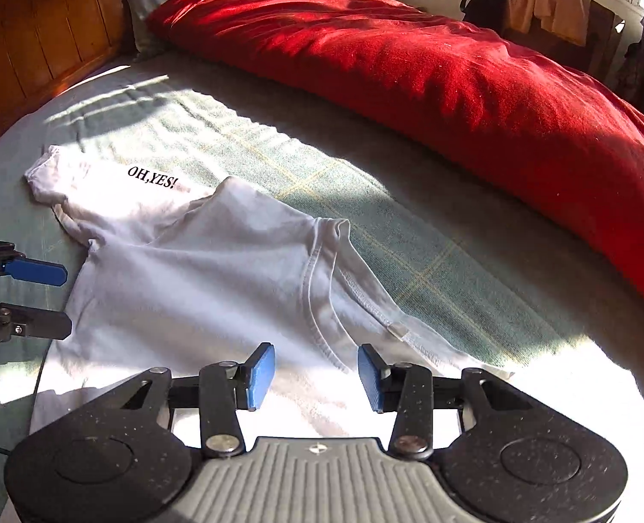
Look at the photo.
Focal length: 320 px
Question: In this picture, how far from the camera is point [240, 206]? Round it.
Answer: Roughly 27 cm.

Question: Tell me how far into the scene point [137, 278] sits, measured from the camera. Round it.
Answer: Roughly 24 cm.

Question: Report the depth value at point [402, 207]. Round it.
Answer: Roughly 27 cm.

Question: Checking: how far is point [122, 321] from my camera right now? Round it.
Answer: Roughly 22 cm.

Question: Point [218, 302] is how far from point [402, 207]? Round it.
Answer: Roughly 17 cm.

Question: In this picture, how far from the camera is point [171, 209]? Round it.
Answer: Roughly 29 cm.

